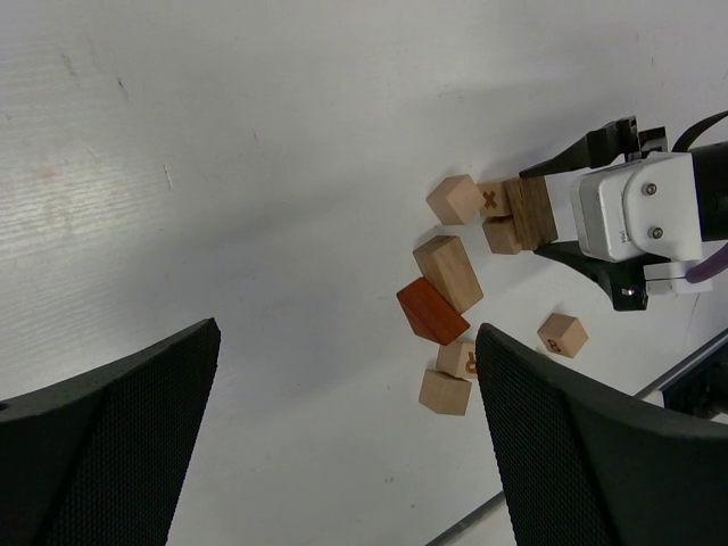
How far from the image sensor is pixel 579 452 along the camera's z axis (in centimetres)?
7.7

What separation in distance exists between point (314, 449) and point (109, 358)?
165 mm

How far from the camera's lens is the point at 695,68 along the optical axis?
524 mm

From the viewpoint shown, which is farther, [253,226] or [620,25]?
[620,25]

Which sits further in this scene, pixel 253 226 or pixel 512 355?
pixel 253 226

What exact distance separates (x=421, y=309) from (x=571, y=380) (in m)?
0.269

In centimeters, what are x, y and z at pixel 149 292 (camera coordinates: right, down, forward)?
(-13.8, 1.1, 28.7)

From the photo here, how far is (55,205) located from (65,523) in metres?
0.242

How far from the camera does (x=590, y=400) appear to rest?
82mm

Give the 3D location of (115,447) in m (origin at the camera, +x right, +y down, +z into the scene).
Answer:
(-0.049, 0.034, 0.088)

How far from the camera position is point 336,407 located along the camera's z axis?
14.03 inches

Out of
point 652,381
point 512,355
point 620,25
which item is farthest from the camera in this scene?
point 652,381

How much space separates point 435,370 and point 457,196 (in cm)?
15.3

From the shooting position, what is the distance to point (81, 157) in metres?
0.263

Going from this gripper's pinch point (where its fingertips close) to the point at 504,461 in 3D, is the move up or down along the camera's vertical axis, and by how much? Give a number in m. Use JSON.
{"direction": "down", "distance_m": 0.031}

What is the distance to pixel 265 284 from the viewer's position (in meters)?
0.321

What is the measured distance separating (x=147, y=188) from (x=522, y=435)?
0.869 ft

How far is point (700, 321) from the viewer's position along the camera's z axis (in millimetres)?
584

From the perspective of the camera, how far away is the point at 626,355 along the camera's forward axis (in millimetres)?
519

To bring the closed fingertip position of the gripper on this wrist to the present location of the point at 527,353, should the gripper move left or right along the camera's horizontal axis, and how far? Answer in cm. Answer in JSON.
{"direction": "right", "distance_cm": 4.8}

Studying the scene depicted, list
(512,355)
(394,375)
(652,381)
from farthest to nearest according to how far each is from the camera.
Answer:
(652,381) > (394,375) > (512,355)

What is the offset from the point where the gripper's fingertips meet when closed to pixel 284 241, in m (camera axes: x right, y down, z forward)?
(-0.050, -0.042, 0.175)

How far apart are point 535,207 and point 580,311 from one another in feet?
0.566

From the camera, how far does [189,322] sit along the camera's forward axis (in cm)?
30.0

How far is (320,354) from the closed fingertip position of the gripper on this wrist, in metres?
0.203

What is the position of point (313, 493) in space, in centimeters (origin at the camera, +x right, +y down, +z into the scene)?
(-3.9, 17.4, 35.5)

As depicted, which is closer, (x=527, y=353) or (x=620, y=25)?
(x=527, y=353)
